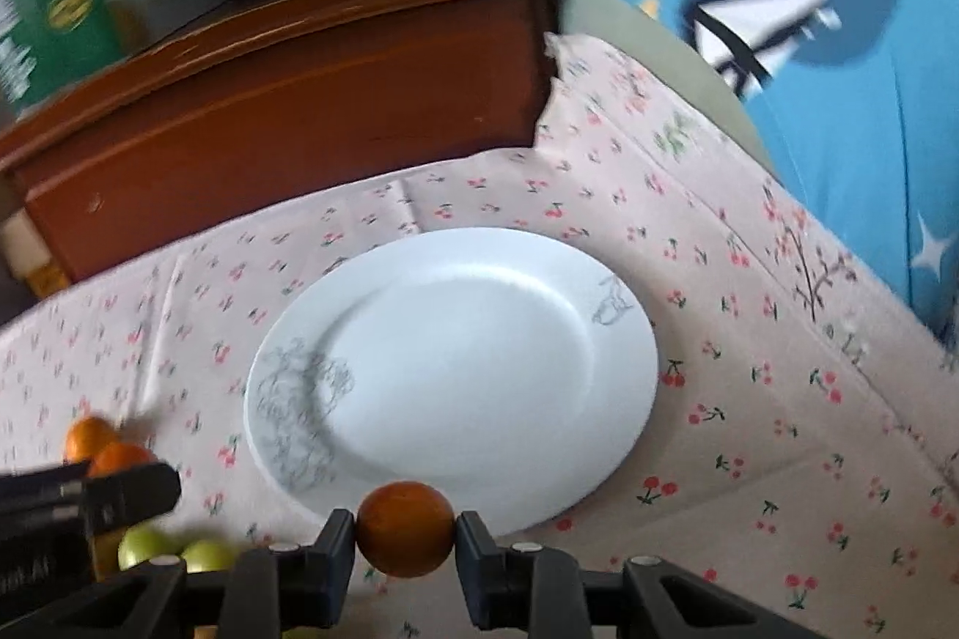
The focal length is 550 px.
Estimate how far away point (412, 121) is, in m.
0.381
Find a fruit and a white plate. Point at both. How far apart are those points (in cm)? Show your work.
Fruit: at (403, 519), depth ≈ 13.4 cm
White plate: at (481, 363), depth ≈ 26.9 cm
Difference across the image ≈ 6.1 cm
Depth difference = 26.9 - 13.4 = 13.5 cm
Straight-line distance = √(difference across the image² + depth difference²) = √(6.1² + 13.5²) = 14.8 cm
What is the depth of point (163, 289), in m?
0.388
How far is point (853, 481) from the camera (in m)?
0.175
